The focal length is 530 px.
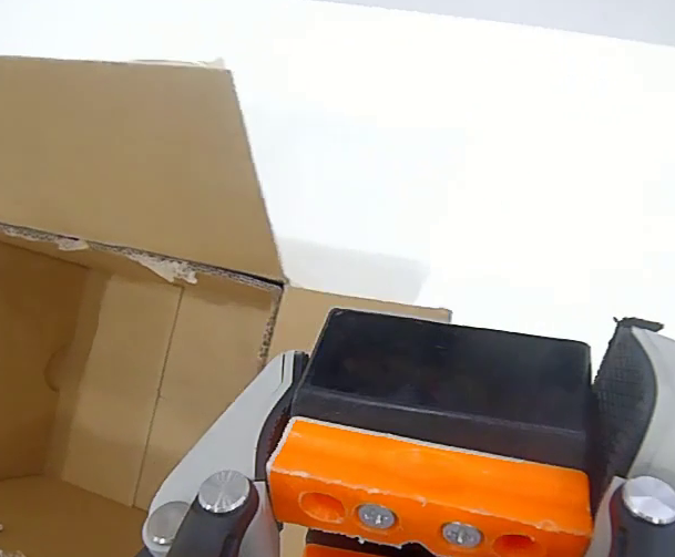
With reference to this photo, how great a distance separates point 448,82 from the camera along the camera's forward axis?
485 millimetres

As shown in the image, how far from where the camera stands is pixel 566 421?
0.319ft

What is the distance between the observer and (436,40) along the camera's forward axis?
0.496 metres

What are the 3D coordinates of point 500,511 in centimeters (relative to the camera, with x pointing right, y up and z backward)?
(2.7, -4.0, -8.6)

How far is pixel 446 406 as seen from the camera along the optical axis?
0.332 ft

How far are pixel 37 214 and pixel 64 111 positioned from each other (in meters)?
0.110

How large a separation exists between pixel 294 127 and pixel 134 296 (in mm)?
227

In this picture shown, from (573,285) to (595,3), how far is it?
3.020ft

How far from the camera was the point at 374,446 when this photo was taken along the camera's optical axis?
0.320 feet

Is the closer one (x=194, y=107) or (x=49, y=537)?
(x=194, y=107)

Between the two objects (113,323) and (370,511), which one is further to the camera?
(113,323)

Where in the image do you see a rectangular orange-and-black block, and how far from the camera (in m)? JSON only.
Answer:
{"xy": [428, 502], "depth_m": 0.088}

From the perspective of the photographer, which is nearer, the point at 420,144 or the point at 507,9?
the point at 420,144

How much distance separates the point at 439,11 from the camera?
118.4 cm

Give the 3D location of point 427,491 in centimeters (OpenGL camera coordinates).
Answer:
(1.5, -3.8, -8.9)

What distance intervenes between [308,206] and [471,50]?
20.2 cm

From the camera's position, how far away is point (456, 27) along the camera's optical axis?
492 millimetres

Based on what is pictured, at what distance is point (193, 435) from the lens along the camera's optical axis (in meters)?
0.505
